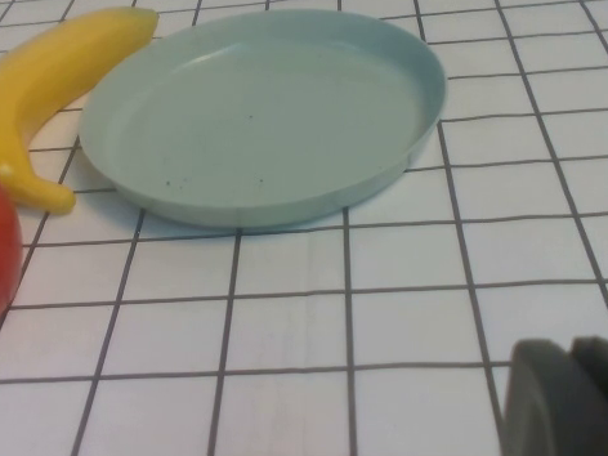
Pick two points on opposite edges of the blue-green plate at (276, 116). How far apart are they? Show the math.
True span ≈ 18.1 cm
Edges: (80, 140), (444, 99)
Span in the image = √((444 - 80)² + (140 - 99)²) = 366 px
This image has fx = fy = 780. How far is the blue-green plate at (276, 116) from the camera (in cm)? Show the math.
Depth = focal length × true span / span in the image = 780 × 18.1 / 366 = 38.6 cm
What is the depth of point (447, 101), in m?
0.407
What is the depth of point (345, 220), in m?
0.346
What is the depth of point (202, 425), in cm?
27.4
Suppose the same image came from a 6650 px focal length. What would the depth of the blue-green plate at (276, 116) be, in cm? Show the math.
Depth = focal length × true span / span in the image = 6650 × 18.1 / 366 = 328.9 cm
